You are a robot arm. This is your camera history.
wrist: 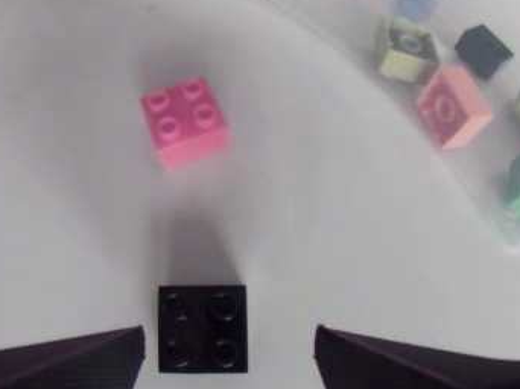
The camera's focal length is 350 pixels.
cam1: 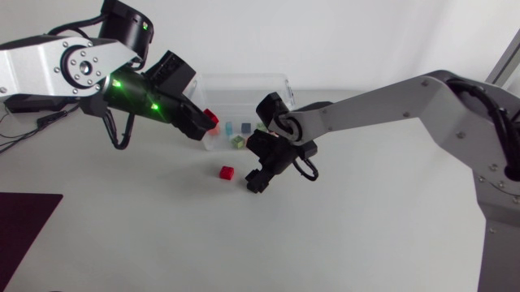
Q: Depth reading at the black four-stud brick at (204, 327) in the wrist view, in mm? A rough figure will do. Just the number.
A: 116
